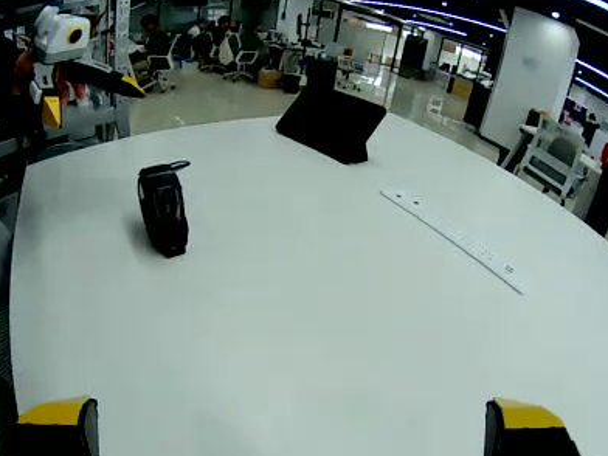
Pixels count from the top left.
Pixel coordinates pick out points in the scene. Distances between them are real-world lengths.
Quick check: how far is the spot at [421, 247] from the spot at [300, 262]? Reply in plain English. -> About 7.3 inches, straight-line.
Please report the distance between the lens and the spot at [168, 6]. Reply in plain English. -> The depth is 186.2 inches.
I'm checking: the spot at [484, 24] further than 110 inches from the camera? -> yes
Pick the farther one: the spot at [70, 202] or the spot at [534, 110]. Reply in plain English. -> Farther: the spot at [534, 110]
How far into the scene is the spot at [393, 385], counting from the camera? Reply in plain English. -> Its depth is about 10.3 inches.
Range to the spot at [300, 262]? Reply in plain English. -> About 14.9 inches from the camera.
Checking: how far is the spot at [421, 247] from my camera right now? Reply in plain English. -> About 17.7 inches from the camera.
